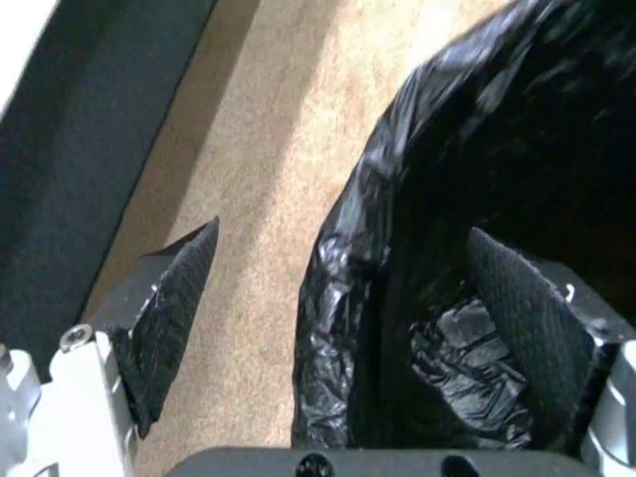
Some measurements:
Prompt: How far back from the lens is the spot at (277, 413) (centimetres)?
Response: around 38.7 centimetres

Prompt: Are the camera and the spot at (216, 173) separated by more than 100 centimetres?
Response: no

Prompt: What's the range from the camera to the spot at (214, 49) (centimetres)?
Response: around 56.9 centimetres

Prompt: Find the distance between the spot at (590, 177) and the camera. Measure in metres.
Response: around 0.188 metres

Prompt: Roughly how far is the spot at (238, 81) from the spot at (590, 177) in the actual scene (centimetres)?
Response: around 48.9 centimetres

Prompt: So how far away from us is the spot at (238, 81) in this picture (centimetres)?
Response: around 54.0 centimetres

